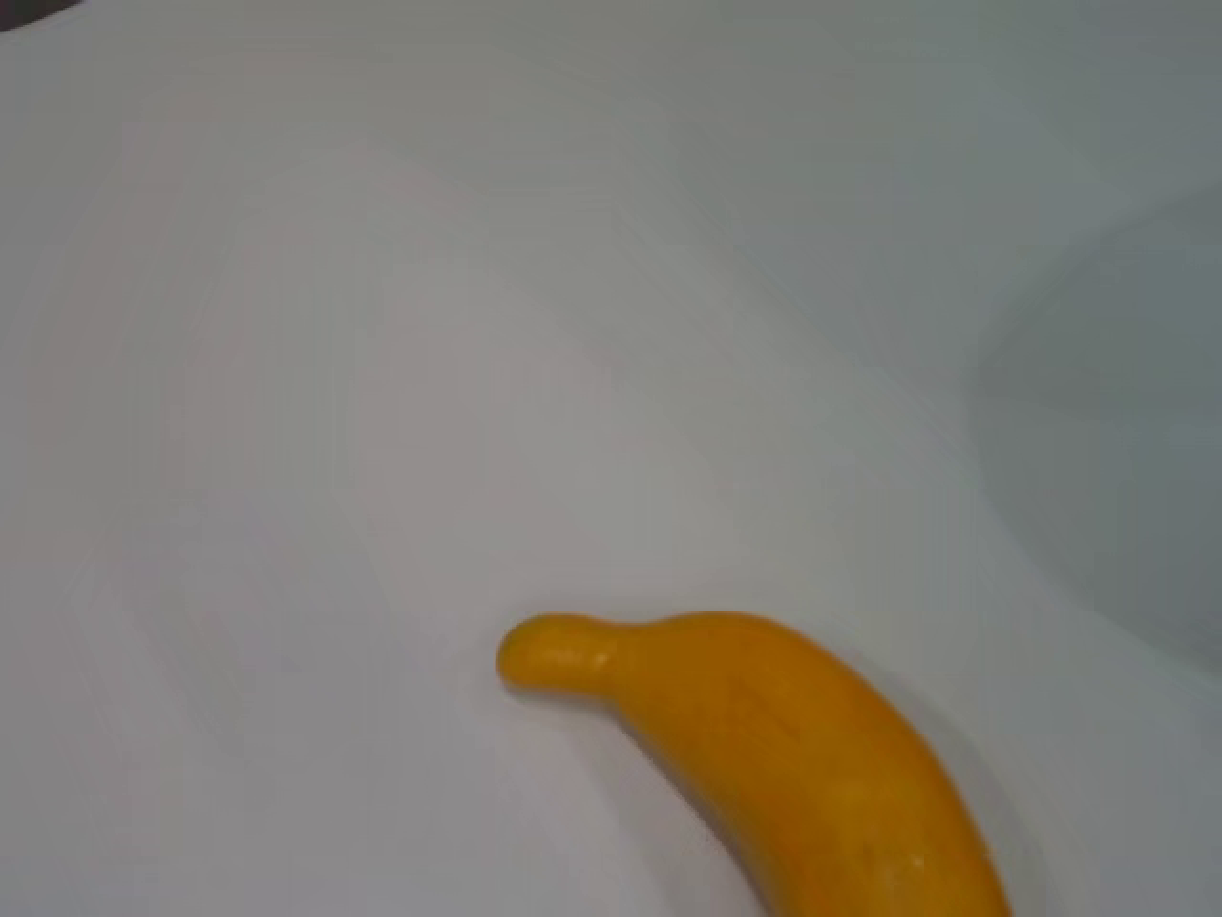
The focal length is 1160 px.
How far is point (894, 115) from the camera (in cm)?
32.1
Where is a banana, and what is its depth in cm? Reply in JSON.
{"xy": [833, 803], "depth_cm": 19.3}
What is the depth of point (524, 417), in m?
0.276
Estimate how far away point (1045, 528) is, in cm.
24.6
